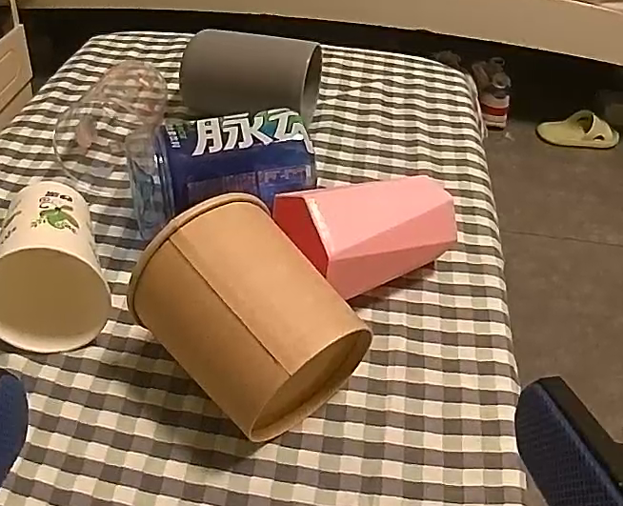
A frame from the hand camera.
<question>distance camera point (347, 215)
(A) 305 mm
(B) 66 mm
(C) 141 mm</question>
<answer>A</answer>
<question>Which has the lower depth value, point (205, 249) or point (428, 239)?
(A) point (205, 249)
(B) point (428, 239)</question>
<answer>A</answer>
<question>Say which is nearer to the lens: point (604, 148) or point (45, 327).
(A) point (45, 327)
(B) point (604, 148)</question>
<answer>A</answer>
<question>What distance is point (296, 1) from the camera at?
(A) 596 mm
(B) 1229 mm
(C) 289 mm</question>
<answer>B</answer>
